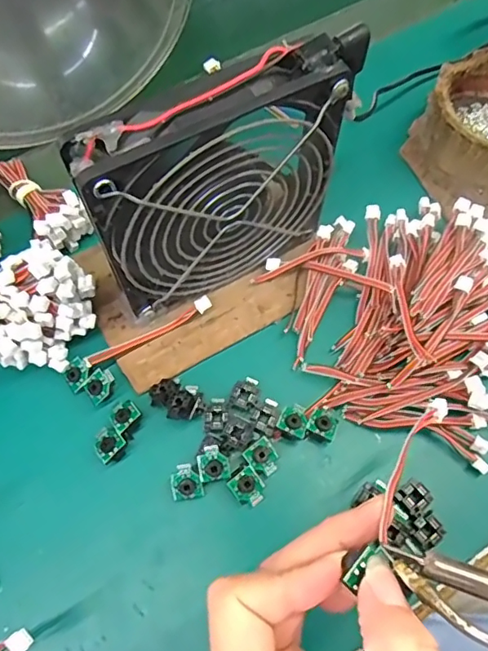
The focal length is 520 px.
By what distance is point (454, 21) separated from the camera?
0.412 m

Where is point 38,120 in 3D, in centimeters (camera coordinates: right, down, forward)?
(-13.0, -13.0, 33.0)

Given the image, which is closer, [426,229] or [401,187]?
[426,229]

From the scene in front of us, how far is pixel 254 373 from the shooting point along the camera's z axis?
0.934ft

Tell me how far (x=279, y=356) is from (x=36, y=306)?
0.130 meters

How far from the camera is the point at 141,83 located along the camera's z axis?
34.8 centimetres

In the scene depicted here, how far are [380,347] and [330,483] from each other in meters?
0.076

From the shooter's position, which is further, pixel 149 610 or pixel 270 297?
pixel 270 297

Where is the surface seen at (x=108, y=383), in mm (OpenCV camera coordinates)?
(-70, 30, 268)

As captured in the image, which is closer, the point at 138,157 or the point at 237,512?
the point at 138,157

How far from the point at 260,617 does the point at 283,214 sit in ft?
0.616

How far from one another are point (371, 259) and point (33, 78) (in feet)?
0.758

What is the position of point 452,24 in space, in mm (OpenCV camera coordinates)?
(165, -238, 411)

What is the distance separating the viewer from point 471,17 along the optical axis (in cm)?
41.2

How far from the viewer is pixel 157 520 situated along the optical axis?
0.831 feet

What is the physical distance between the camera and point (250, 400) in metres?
0.273

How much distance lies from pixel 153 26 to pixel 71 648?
343 millimetres

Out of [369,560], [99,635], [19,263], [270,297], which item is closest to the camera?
[369,560]

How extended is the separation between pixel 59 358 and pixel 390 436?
17.8 cm

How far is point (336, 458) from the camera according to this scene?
10.56 inches

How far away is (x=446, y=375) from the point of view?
276mm

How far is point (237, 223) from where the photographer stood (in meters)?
0.256

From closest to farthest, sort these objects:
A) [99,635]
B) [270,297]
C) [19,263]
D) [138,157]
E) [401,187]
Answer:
1. [138,157]
2. [99,635]
3. [19,263]
4. [270,297]
5. [401,187]
